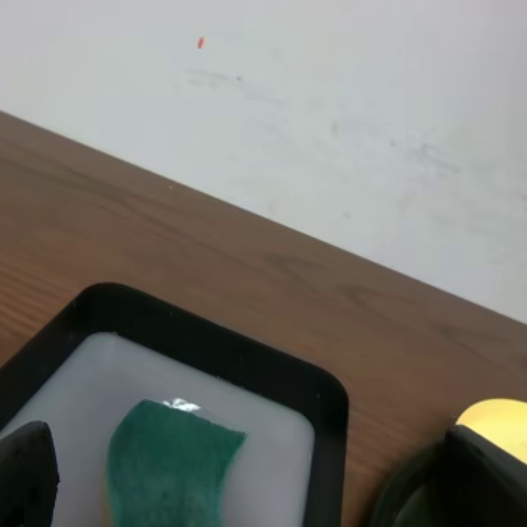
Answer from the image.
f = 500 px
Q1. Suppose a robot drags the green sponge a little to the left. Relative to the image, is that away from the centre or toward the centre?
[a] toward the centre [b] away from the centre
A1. b

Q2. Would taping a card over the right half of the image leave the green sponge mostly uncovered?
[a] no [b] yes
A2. b

